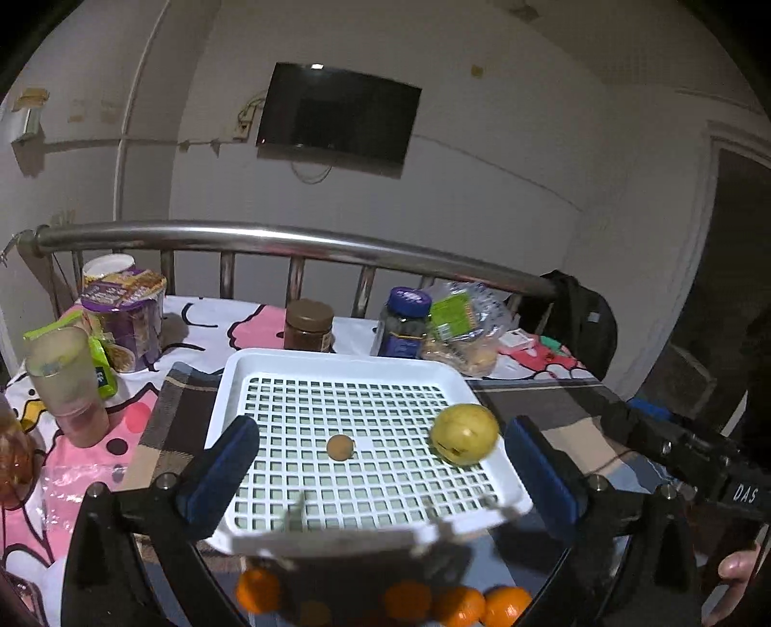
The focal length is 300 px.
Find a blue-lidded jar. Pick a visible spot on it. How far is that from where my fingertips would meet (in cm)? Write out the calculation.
Where the fingertips would meet: at (380, 409), depth ≈ 13.1 cm
Blue-lidded jar: at (403, 327), depth ≈ 41.1 cm
Forward = object depth - fingertip depth = 41.1 - 13.1 = 28.0 cm
Right of the fingertips ≈ 3.1 cm
Down from the fingertips ≈ -4.1 cm
Distance = √(forward² + right² + down²) = √(28.0² + 3.1² + (-4.1)²) = 28.5 cm
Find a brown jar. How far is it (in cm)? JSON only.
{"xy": [309, 319], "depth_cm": 40.3}
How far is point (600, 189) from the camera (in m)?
1.54
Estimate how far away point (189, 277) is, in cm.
143.0
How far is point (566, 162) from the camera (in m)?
1.52
